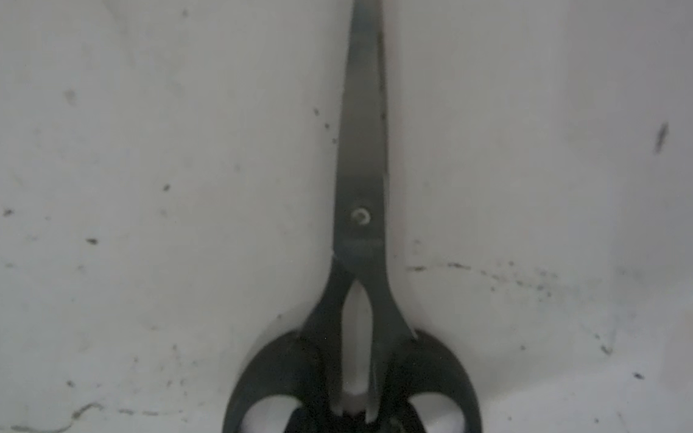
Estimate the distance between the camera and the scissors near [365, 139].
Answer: Around 2.7 in.
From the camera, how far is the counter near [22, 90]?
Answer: The camera is 2.7 in from the counter near [22, 90].
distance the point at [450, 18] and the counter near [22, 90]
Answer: Looks like 2.9 in.
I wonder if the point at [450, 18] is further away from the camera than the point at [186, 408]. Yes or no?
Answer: No
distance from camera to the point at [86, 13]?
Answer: Its depth is about 2.5 in.
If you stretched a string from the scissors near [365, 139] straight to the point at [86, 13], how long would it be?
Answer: approx 1.9 in
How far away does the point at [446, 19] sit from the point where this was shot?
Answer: I'd estimate 2.6 in.
